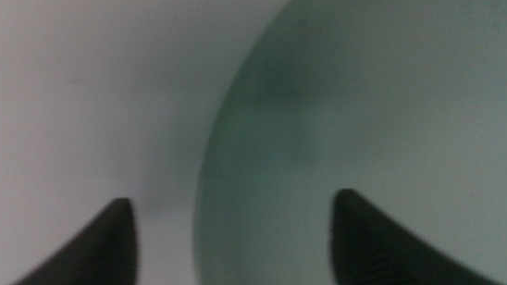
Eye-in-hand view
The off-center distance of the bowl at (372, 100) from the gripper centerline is 4.9 centimetres right.
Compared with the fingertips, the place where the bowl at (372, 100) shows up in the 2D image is higher.
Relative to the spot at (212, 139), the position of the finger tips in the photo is lower.
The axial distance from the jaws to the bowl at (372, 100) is 4.3 centimetres.
